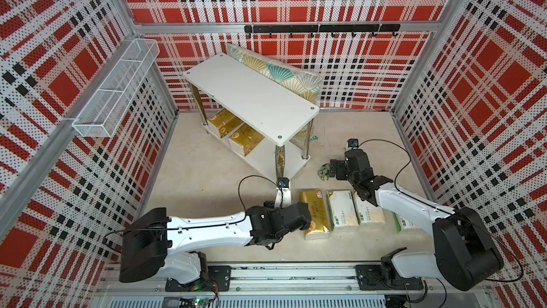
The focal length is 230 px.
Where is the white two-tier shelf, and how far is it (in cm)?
(264, 124), 71.7 cm
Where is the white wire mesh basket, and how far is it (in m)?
(99, 117), 0.698 m
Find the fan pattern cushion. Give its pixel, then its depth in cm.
(308, 87), 81.1 cm
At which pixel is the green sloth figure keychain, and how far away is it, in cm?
(324, 173), 98.1 cm
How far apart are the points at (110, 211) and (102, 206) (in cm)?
5.0
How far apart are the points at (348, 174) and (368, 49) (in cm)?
58.2
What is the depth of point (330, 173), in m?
0.851
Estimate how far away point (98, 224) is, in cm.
74.4
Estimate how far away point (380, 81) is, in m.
1.154
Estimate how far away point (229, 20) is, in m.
0.911
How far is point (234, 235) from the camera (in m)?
0.496
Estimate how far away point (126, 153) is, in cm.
88.9
